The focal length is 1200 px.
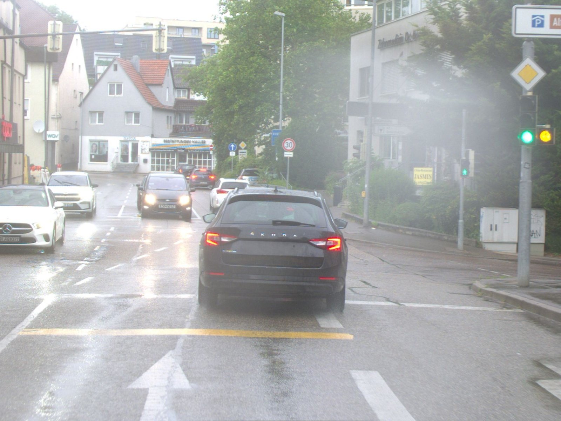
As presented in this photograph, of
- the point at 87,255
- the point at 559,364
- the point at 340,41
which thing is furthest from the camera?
the point at 340,41

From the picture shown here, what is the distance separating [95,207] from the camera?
43088mm

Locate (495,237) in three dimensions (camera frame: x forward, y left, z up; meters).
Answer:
(38.41, -6.87, -0.87)

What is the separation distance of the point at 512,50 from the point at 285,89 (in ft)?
106

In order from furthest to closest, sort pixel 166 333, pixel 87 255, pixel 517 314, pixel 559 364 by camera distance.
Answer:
1. pixel 87 255
2. pixel 517 314
3. pixel 166 333
4. pixel 559 364

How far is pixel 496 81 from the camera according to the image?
37364 millimetres

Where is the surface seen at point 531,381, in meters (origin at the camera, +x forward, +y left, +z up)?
(9.89, -2.06, -1.40)

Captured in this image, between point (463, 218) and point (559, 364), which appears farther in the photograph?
point (463, 218)

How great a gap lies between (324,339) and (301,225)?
165 centimetres

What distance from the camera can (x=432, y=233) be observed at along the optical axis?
39214 mm

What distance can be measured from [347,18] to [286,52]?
563cm

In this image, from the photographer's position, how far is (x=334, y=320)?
45.2 feet

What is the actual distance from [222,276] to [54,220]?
12.8 metres

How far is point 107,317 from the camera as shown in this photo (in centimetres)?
1363

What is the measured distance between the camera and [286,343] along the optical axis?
1302 centimetres

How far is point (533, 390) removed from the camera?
9.48m

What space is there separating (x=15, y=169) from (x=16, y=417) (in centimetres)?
4694

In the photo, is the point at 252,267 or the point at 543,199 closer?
the point at 252,267

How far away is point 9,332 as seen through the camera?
12.1m

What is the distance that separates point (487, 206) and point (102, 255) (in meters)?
18.9

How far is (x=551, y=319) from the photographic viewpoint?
15.4m

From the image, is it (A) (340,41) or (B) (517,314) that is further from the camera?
(A) (340,41)

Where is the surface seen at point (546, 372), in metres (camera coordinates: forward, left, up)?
(10.29, -2.27, -1.38)
